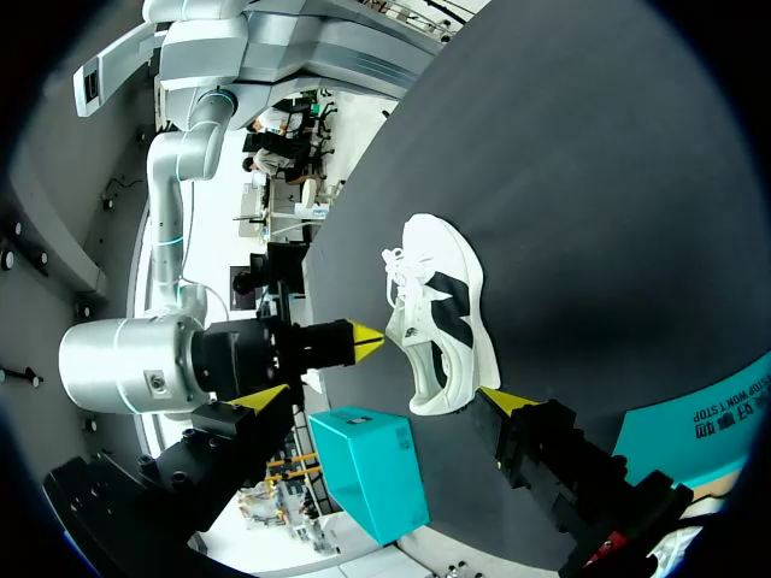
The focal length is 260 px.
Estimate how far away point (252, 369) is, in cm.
15.8
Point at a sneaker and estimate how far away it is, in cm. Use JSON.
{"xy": [435, 271], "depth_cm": 33.0}
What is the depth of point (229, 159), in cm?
323.9
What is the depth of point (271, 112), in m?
2.508
